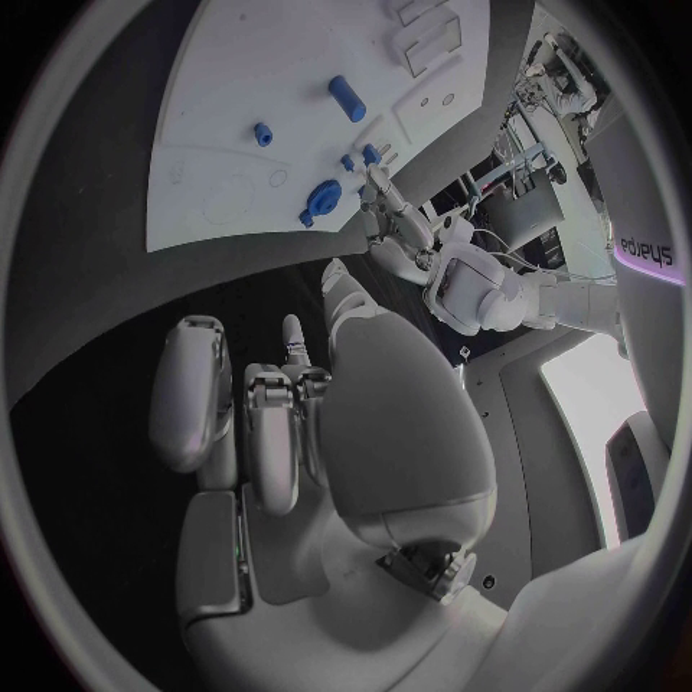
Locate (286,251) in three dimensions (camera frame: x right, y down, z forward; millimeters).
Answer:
(-115, -158, 378)

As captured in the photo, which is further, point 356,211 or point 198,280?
point 356,211

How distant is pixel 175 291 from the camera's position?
224 millimetres

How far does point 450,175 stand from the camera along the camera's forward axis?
470mm

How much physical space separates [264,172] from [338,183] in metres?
0.129

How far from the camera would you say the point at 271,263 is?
38.1 centimetres

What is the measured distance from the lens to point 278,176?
0.189m

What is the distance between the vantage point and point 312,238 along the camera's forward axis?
1.318 feet

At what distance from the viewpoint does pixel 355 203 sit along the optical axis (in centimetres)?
36.4

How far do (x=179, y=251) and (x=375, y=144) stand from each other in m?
0.282

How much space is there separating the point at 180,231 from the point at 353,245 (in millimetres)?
550

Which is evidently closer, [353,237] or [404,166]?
[404,166]

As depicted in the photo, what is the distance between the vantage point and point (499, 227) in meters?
1.040

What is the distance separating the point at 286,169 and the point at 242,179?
53mm

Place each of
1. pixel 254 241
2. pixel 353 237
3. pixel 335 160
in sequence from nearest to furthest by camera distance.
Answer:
pixel 335 160, pixel 254 241, pixel 353 237

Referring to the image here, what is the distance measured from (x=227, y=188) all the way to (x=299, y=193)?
0.368 feet

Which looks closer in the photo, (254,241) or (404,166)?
(254,241)

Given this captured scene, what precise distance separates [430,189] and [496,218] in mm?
1067

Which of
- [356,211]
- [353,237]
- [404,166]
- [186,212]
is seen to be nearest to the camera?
[186,212]

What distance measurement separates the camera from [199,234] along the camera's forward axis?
0.177 meters

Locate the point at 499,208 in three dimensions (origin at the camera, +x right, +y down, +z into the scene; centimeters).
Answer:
(116.6, -81.3, 100.6)

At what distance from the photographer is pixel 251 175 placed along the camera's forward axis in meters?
0.162

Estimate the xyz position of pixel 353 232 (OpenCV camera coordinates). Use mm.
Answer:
(36, -260, 520)
